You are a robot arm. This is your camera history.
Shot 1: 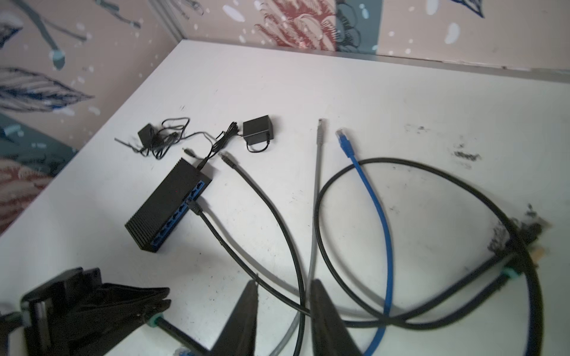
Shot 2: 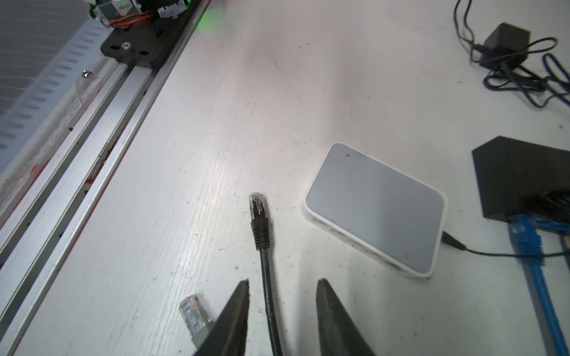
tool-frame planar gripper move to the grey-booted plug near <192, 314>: left 6.3 cm, down 5.8 cm
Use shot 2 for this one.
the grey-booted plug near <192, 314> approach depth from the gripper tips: 2.3 cm
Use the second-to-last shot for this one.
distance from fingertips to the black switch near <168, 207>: 29.6 cm
